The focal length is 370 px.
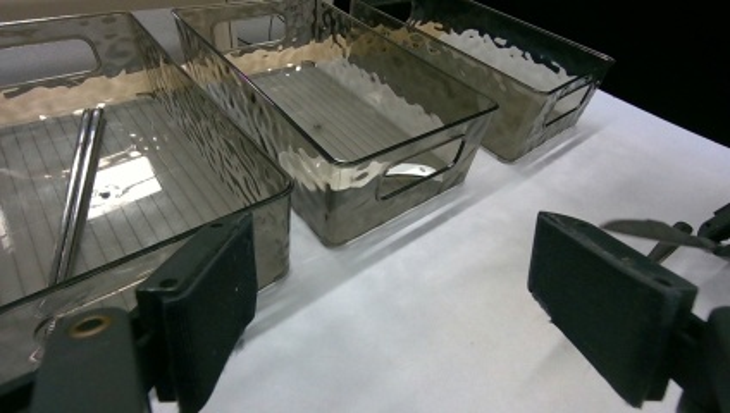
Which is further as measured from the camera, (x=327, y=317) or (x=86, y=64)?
(x=86, y=64)

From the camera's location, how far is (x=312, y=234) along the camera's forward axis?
0.266 metres

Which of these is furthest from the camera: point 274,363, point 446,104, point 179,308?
point 446,104

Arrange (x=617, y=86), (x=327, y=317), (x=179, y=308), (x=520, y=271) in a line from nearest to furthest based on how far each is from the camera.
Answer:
(x=179, y=308) < (x=327, y=317) < (x=520, y=271) < (x=617, y=86)

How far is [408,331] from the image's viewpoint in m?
0.223

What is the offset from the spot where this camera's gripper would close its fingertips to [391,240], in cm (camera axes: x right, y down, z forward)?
(1.0, 1.8, 16.1)

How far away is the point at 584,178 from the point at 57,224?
1.430ft

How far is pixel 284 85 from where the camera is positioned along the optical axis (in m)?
0.411

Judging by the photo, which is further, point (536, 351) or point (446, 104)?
point (446, 104)

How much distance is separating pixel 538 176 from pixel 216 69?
302 mm

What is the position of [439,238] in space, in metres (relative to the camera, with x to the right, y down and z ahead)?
(0.058, 0.024, 0.281)

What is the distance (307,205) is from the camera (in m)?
0.258

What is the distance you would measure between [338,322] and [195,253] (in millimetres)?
158

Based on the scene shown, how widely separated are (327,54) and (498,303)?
0.329 meters

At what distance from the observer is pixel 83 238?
0.236 m

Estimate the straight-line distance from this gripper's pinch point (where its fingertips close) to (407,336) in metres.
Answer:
0.130

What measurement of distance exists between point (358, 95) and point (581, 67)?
0.250 m

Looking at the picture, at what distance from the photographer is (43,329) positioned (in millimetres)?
142

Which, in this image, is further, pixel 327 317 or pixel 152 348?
pixel 327 317

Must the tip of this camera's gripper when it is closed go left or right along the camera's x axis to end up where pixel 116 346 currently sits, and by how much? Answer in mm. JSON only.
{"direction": "left", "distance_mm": 48}

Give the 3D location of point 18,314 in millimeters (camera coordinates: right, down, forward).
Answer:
(-121, 38, 130)

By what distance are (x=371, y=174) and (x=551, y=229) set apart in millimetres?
147

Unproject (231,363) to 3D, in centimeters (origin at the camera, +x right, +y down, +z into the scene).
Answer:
(-7.0, 8.4, 19.6)

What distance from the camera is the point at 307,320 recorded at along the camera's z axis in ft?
0.720

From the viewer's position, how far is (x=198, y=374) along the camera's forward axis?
6.9 centimetres

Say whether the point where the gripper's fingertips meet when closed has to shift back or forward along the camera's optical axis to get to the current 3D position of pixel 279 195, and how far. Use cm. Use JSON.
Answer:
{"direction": "forward", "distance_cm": 7.2}

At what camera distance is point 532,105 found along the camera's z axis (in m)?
0.318
